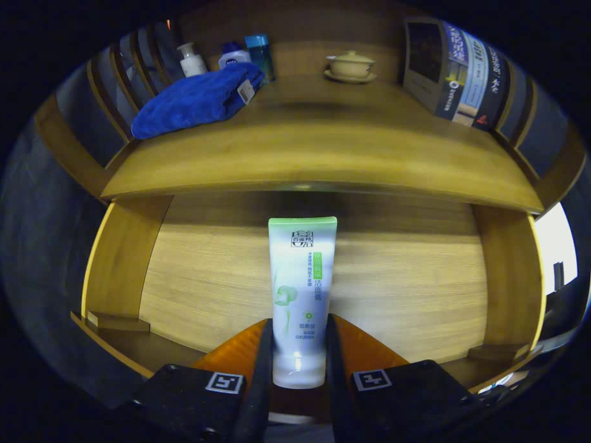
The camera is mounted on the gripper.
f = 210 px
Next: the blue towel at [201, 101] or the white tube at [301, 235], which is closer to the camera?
The white tube.
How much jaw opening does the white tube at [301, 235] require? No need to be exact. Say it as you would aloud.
Three centimetres.
